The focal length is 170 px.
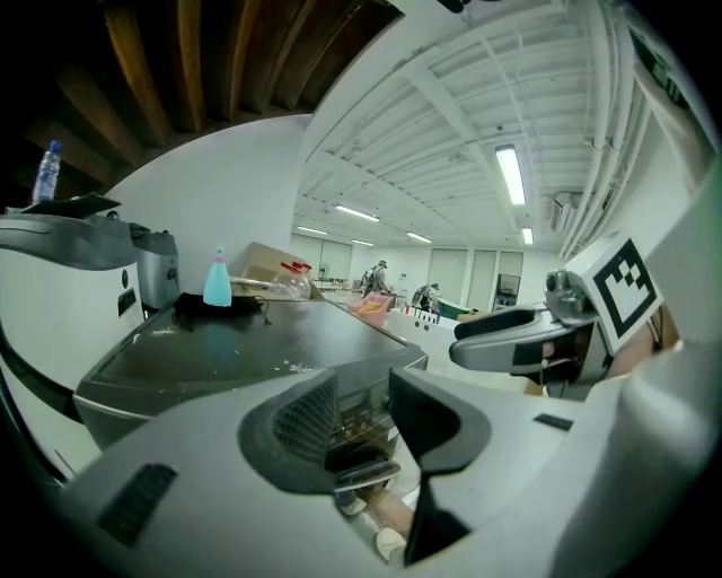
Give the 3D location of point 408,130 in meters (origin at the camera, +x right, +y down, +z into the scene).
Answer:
(0.522, -1.734, 1.458)

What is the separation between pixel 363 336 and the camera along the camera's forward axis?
0.411m

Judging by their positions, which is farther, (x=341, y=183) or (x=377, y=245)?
(x=377, y=245)

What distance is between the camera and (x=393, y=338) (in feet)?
1.382

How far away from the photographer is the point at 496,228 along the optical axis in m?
3.444

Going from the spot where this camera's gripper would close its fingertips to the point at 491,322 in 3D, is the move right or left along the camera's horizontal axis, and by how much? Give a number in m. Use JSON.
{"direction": "right", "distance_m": 0.152}

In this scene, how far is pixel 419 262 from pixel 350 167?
12.331ft

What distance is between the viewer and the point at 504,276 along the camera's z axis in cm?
445.2

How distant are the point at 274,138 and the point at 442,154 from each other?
182.3 cm

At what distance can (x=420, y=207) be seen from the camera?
11.382ft

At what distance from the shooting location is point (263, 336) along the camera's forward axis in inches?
12.52

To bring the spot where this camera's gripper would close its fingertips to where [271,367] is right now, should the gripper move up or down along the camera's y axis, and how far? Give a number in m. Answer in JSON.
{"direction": "down", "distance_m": 0.071}

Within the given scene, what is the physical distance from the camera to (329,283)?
569.6 cm

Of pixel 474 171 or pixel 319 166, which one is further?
pixel 319 166

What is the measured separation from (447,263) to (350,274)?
326.8 centimetres

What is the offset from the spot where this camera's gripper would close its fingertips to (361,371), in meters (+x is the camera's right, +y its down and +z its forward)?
(-0.009, 0.087, 0.148)

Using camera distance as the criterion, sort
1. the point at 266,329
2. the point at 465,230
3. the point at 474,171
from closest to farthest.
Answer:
the point at 266,329
the point at 474,171
the point at 465,230

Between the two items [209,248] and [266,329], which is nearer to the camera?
[266,329]

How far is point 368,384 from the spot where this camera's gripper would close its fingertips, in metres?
0.150

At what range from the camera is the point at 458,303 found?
491.1 cm

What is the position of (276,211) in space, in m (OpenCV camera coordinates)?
(-0.785, -0.687, 1.399)

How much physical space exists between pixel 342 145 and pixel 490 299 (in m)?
5.530

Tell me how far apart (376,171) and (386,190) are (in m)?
0.516

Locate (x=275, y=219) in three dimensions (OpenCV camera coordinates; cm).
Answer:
(-79.5, -61.4, 141.1)

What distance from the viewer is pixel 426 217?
3830 millimetres

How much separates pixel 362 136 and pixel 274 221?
1.499 m

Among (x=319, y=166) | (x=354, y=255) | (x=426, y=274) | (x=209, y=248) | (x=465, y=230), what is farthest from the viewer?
(x=354, y=255)
